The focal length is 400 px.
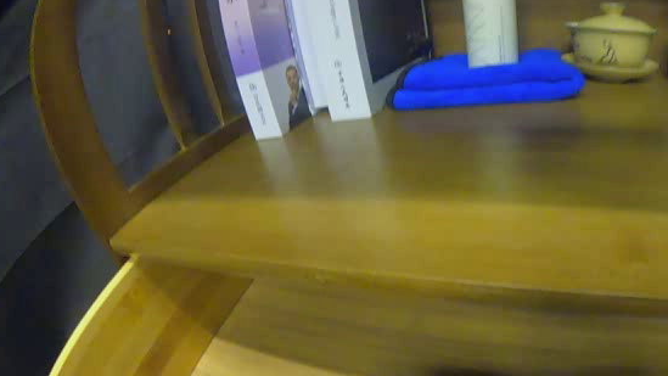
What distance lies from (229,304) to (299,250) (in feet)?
0.618

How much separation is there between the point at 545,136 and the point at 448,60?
0.546 ft

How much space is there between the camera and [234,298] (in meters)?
0.321

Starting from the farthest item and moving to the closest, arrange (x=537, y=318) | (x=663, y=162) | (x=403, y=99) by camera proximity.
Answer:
(x=403, y=99) → (x=537, y=318) → (x=663, y=162)

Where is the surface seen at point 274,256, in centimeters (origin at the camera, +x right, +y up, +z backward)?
(-2.5, -3.0, -16.3)

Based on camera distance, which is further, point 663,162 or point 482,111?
point 482,111

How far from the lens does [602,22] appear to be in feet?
0.808

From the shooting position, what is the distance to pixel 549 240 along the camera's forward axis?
0.388ft

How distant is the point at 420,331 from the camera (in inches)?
9.21

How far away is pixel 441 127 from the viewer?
24.2 centimetres

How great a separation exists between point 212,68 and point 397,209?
26.2 cm

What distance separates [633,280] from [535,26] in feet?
1.185

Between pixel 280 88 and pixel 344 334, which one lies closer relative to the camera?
pixel 344 334

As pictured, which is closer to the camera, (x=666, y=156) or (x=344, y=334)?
(x=666, y=156)

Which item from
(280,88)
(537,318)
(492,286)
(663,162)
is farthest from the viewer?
(280,88)

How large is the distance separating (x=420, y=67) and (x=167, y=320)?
0.278 m

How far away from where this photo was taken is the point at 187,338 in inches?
10.80

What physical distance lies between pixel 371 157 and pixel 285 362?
0.535 feet

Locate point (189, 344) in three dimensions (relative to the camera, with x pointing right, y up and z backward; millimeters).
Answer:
(-123, -122, -274)

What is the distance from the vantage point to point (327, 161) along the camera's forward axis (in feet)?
0.785

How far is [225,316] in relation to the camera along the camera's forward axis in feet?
1.016

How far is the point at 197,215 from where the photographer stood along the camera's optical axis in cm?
23.6

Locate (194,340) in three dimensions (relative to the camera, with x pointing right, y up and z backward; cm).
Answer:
(-12.0, -12.0, -27.9)
